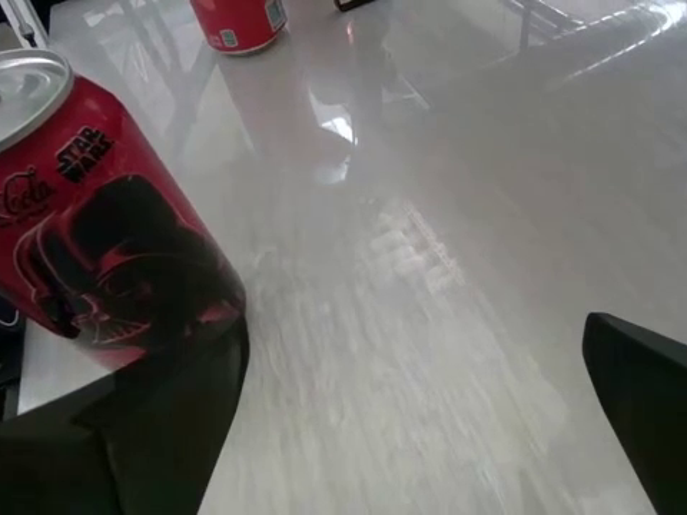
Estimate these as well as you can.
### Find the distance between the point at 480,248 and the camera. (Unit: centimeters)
21.4 cm.

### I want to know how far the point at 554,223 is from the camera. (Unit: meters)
0.213 m.

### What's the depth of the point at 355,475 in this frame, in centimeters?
16.7 cm.

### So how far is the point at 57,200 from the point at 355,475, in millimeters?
128 mm.

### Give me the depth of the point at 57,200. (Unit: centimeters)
12.4 cm.

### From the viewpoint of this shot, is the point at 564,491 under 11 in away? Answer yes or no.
Yes.

